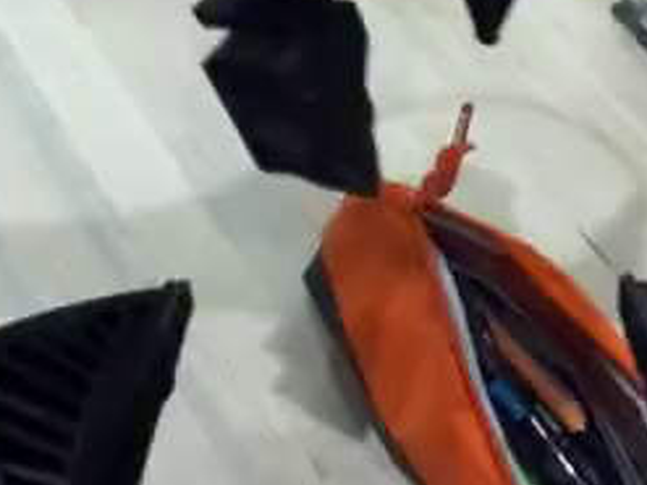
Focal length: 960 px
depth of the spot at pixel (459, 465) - 0.449m
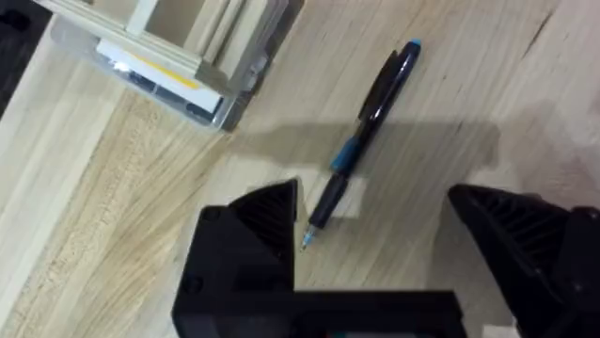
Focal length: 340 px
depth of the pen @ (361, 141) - 0.214m
